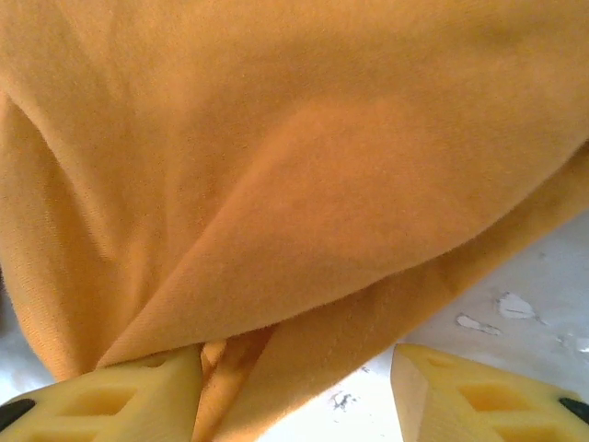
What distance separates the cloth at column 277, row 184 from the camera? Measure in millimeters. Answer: 79 mm
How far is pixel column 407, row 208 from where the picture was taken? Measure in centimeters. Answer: 7.2 cm
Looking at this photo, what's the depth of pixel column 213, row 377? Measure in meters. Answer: 0.102 m
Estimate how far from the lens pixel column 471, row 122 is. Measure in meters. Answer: 0.070 m
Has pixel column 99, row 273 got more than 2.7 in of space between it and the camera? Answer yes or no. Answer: yes
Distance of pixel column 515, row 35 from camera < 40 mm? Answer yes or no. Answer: no
